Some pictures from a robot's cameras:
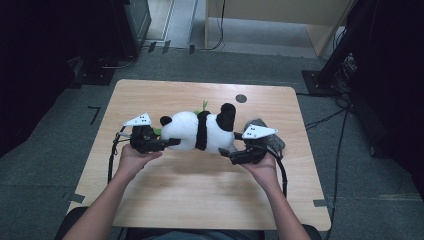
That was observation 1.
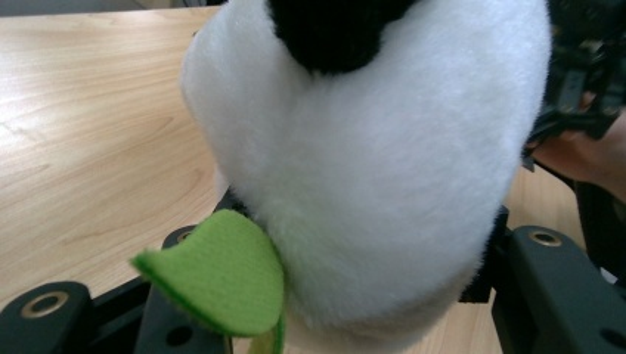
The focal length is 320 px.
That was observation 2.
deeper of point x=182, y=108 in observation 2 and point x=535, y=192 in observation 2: point x=535, y=192 in observation 2
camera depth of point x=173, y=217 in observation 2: 21.2 cm
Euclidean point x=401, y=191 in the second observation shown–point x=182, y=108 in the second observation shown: 27.8 cm
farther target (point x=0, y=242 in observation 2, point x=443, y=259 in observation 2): point x=0, y=242 in observation 2
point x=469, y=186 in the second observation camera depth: 6.2 cm
